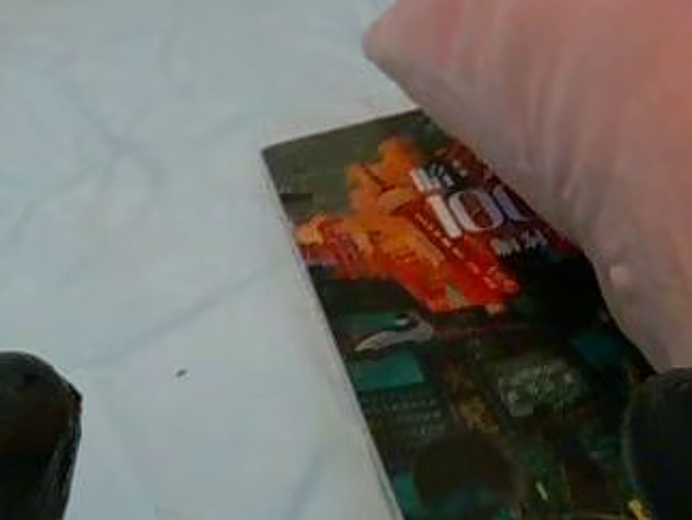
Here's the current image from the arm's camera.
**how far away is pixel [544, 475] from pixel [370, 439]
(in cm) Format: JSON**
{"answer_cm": 5.4}

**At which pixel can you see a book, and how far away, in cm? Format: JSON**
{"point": [465, 331], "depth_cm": 29.9}

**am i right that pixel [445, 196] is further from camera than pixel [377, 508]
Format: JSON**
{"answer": true}

